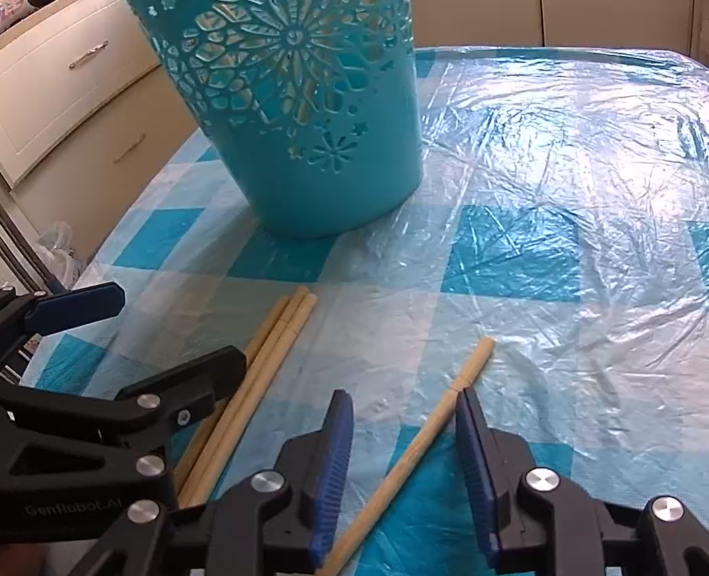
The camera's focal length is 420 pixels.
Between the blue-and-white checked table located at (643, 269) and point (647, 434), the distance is 2.8 inches.
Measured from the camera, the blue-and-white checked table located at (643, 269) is 5.4 inches away.
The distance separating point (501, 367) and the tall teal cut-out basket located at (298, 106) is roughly 4.8 inches.
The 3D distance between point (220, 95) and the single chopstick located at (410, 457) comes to 5.8 inches.
